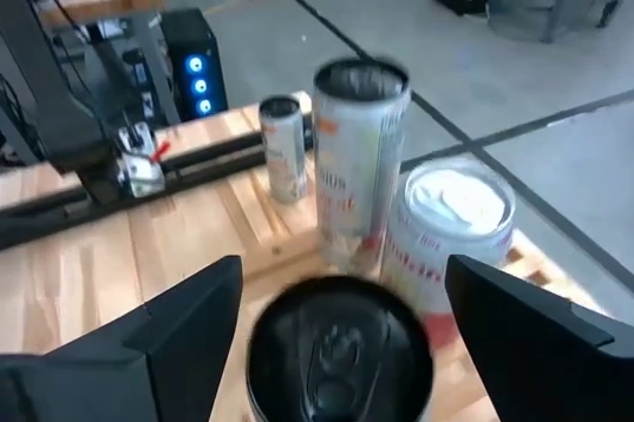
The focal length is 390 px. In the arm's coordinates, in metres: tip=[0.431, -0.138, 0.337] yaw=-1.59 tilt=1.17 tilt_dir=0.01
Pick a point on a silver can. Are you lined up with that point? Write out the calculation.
Silver can: at (280, 117)
Where the gripper would land, going straight down: (352, 305)
Error right in the image ≈ -0.067 m
Error up in the image ≈ 0.371 m
Image right, in the arm's axes = (cos(yaw), sin(yaw)) = (cos(-1.59), sin(-1.59)) = (-0.019, -1.000)
Image up, in the arm's axes = (-sin(yaw), cos(yaw)) = (1.000, -0.019)
Move = error right · image right + error up · image up = -0.067 · (-0.019, -1.000) + 0.371 · (1.000, -0.019) = (0.372, 0.060) m
New position = tip + move = (0.431, -0.138) + (0.372, 0.060) = (0.803, -0.078) m
Length of the move = √(0.372² + 0.060²) = 0.377 m
Lined up (within 0.02 m)? 0.377 ≥ 0.02, so no
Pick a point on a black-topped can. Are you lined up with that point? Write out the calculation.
Black-topped can: at (340, 364)
Where the gripper would land, going straight down: (352, 305)
Error right in the image ≈ -0.005 m
Error up in the image ≈ -0.018 m
Image right, in the arm's axes = (cos(yaw), sin(yaw)) = (cos(-1.59), sin(-1.59)) = (-0.019, -1.000)
Image up, in the arm's axes = (-sin(yaw), cos(yaw)) = (1.000, -0.019)
Move = error right · image right + error up · image up = -0.005 · (-0.019, -1.000) + (-0.018) · (1.000, -0.019) = (-0.018, 0.005) m
New position = tip + move = (0.431, -0.138) + (-0.018, 0.005) = (0.413, -0.133) m
Length of the move = √((-0.018)² + 0.005²) = 0.019 m
Lined up (within 0.02 m)? 0.019 < 0.02, so yes
